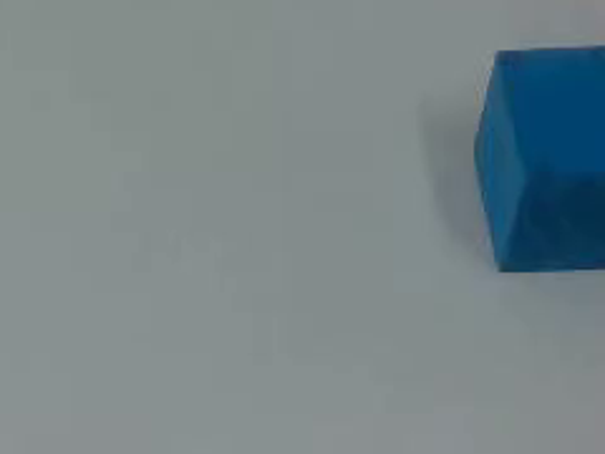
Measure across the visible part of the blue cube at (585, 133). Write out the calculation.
Real size ≈ 6.7 cm
Endpoints: (582, 50), (591, 269)
Apparent size = sqrt((591 - 582)^2 + (269 - 50)^2) = 219 px
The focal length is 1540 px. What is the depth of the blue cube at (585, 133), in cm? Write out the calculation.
Depth = focal length * real size / apparent size = 1540 * 6.7 / 219 = 47.1 cm
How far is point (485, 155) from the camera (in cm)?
48.8
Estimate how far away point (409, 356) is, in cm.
46.0
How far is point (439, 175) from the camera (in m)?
0.504
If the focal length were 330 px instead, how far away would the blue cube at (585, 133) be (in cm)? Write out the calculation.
Depth = focal length * real size / apparent size = 330 * 6.7 / 219 = 10.1 cm
